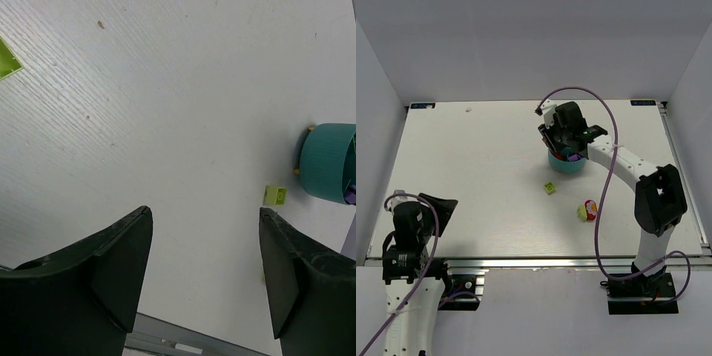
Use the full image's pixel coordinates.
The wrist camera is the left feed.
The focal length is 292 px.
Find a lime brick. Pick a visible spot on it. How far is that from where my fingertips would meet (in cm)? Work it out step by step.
Where the fingertips would meet: at (204, 213), depth ≈ 14.9 cm
Lime brick: at (274, 195), depth ≈ 48.0 cm
Ahead = object depth − fingertip depth = 48.0 − 14.9 = 33.1 cm
Right of the fingertips ≈ 10.3 cm
Down from the fingertips ≈ 0.7 cm
Distance = √(ahead² + right² + down²) = √(33.1² + 10.3² + 0.7²) = 34.7 cm
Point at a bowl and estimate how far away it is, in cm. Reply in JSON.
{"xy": [328, 160], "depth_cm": 49.0}
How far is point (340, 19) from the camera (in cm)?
57.9
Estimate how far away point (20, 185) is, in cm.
22.8
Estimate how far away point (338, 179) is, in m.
0.483
